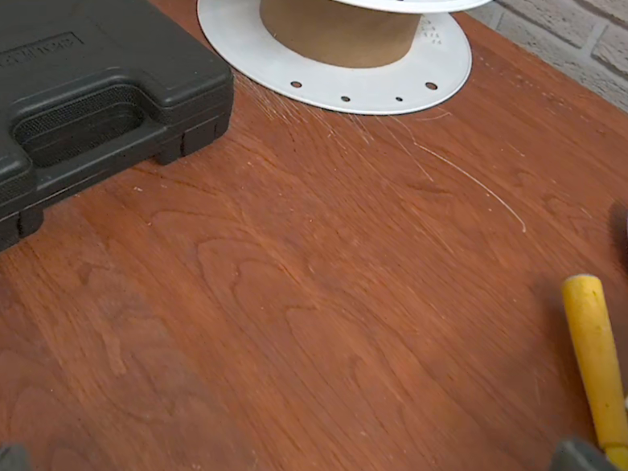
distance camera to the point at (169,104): 36 cm.
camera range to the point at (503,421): 34 cm.
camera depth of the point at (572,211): 46 cm.
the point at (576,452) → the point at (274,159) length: 35 cm.
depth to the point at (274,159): 42 cm.
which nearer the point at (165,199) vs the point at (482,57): The point at (165,199).
